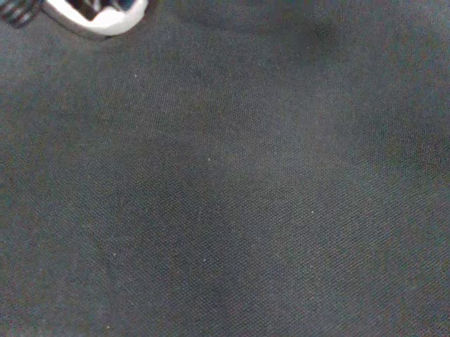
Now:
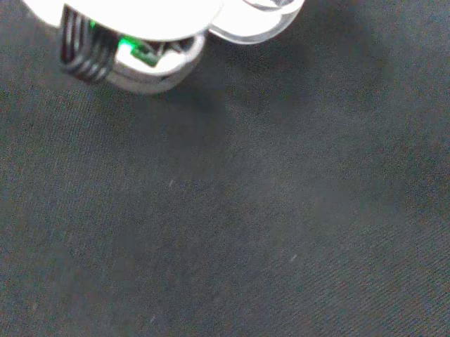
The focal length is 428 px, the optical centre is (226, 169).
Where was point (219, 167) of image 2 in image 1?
[246, 146]
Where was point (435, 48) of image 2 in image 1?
[428, 32]
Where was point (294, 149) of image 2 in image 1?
[308, 128]
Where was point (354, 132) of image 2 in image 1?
[357, 110]
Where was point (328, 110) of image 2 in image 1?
[335, 93]
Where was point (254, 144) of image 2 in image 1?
[273, 126]
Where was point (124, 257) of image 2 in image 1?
[176, 220]
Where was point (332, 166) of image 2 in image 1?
[340, 140]
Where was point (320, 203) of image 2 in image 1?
[331, 171]
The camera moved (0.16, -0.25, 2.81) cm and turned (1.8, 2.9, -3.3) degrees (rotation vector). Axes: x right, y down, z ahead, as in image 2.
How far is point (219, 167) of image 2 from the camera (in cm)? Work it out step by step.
In image 1: (246, 146)
Lens distortion: small
Without the rotation = (246, 146) rotated by (-1.8, -2.9, 3.3) degrees = (225, 160)
Parallax in y = 160 − 167 = -7 px, too small to triangulate
Depth by eye ≈ 12.2 cm
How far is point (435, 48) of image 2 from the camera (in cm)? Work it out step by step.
In image 1: (428, 32)
Lens distortion: small
Without the rotation = (428, 32) rotated by (-1.8, -2.9, 3.3) degrees = (407, 60)
Parallax in x = 407 − 435 = -28 px
Pixels from centre = 407 − 226 = 181 px
Depth = (focal length × move right − pixels from centre × move ahead) / parallax = (428 × 0.16 − 181 × 2.81) / (-28) = (68.48 − 508.61) / (-28) = -440.13 / (-28) = 15.7 cm
